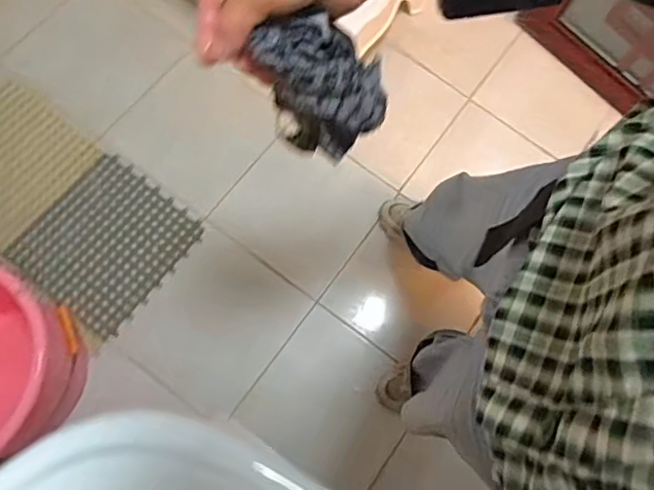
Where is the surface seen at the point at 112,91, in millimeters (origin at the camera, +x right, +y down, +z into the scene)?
(-421, -311, 1151)

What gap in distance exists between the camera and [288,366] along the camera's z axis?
112.3cm

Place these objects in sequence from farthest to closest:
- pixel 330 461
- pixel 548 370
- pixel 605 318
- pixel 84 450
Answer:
pixel 330 461, pixel 84 450, pixel 548 370, pixel 605 318

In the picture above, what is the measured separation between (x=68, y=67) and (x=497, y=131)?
2.882 ft

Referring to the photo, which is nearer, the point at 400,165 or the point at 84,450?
the point at 84,450

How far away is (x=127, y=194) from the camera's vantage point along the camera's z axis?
45.64 inches

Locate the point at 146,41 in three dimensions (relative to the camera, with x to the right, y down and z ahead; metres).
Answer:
(-0.369, -0.426, 1.177)

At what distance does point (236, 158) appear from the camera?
116.3 centimetres

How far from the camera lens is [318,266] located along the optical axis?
1.18 meters

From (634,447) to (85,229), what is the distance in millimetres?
1129

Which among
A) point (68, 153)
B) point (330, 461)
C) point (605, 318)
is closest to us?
point (605, 318)

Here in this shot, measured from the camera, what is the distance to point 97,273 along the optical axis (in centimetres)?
114.0

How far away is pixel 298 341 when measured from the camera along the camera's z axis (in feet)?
3.74

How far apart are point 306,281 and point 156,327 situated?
0.951 feet

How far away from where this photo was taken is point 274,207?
1.18 meters

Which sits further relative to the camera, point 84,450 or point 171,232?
point 171,232

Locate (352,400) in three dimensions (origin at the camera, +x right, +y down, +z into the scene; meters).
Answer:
(0.054, 0.291, 1.105)

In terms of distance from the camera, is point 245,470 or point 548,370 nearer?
point 548,370

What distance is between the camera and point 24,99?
112.1 centimetres

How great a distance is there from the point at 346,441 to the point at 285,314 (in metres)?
0.27

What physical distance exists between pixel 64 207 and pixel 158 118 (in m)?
0.24

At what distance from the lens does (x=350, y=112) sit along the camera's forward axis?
361 millimetres

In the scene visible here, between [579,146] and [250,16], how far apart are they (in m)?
1.03
